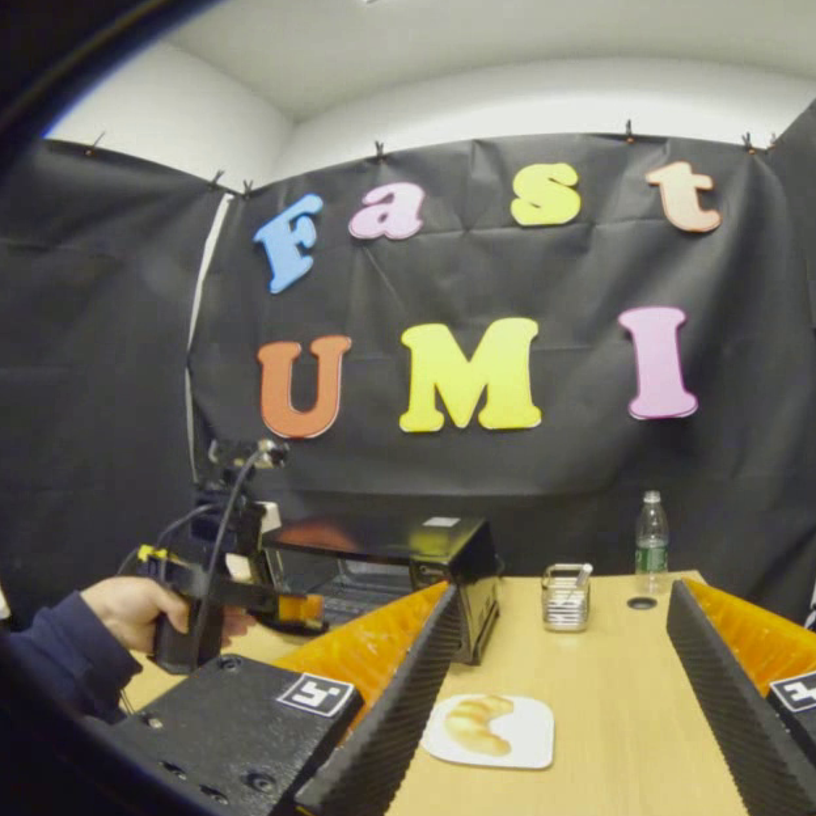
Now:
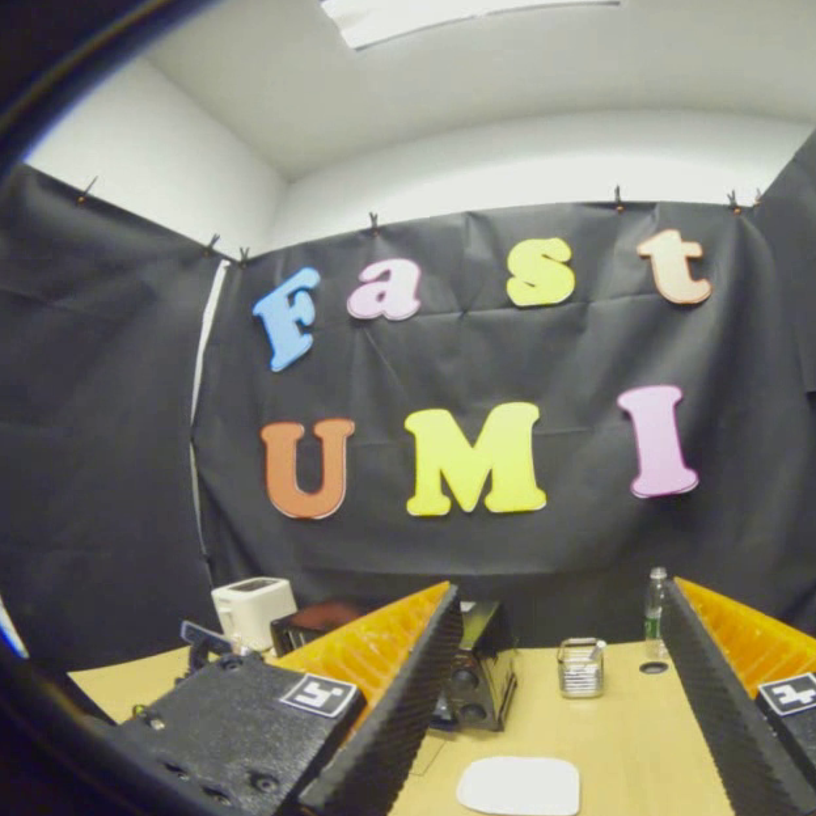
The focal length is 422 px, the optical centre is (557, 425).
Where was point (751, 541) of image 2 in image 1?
[749, 475]
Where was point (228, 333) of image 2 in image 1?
[229, 260]
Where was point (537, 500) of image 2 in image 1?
[532, 418]
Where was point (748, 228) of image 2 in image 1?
[761, 167]
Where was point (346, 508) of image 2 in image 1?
[339, 425]
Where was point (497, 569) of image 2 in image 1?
[487, 489]
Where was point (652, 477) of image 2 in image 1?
[651, 399]
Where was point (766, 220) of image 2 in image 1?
[780, 161]
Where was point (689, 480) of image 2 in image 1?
[689, 404]
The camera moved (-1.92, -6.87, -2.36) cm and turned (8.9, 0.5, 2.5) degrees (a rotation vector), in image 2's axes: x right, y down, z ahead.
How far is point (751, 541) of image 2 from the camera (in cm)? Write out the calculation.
Same point in image 1: (749, 475)
Lens distortion: too large to triangulate
Estimated depth ≈ 93.6 cm
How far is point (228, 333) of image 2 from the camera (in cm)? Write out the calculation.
Same point in image 1: (229, 260)
Lens distortion: too large to triangulate
Estimated depth ≈ 122.8 cm
